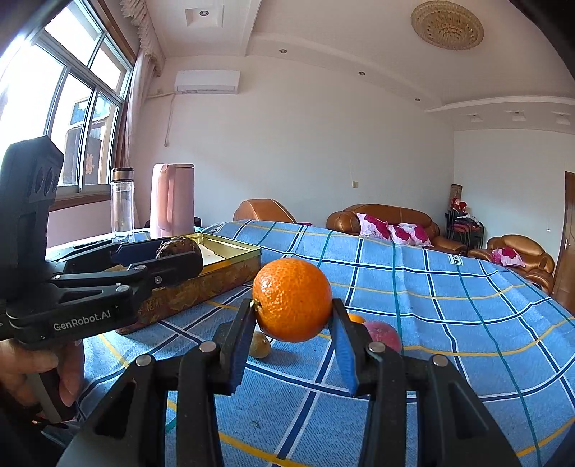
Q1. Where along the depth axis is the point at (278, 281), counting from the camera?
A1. approx. 10.4 centimetres

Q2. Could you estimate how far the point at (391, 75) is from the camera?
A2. approx. 222.1 centimetres

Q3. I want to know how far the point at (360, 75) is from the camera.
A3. approx. 238.5 centimetres

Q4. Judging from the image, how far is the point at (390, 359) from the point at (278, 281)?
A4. approx. 6.1 centimetres

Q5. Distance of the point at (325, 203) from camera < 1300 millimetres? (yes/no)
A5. no

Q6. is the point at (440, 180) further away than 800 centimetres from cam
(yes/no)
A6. no

